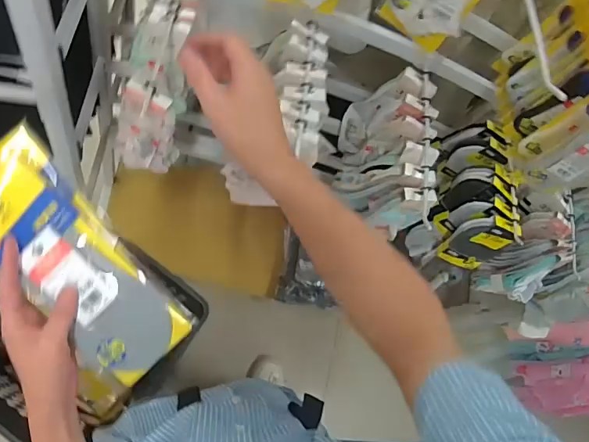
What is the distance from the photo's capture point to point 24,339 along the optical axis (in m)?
0.353

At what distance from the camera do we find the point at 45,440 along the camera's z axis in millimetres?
358

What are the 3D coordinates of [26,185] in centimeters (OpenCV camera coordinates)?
(-23.6, -3.7, 38.2)

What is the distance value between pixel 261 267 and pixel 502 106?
0.976 meters

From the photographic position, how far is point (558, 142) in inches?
22.21

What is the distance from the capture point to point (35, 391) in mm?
358

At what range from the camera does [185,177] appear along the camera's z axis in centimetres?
147.0

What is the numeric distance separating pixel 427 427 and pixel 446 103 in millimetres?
778

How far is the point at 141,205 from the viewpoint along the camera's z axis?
1447 mm

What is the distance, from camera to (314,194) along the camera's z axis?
41.1cm

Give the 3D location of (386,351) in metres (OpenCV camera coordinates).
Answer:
(0.092, 0.117, 0.441)

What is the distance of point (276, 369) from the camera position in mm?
1494

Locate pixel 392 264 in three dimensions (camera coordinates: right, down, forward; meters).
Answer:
(0.088, 0.035, 0.423)

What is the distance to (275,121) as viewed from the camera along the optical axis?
0.407m
